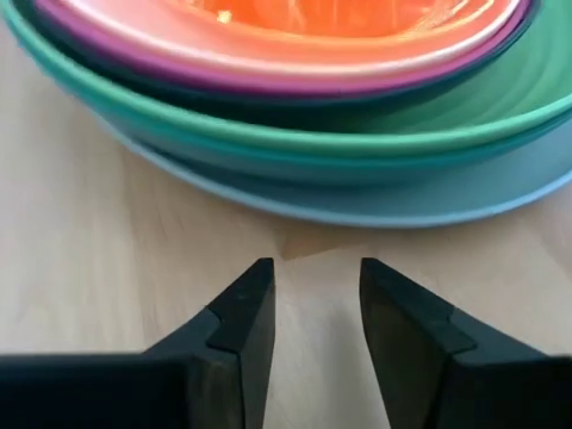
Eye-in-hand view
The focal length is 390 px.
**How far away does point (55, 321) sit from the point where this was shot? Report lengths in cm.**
Maybe 11.7 cm.

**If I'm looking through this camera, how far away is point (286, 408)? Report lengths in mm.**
106 mm or so.

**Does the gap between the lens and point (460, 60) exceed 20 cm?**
No

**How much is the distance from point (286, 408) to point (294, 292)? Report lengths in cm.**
~3.4 cm

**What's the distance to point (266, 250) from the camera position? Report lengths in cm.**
13.3 cm, roughly.

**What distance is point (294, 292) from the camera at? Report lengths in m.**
About 0.125 m.

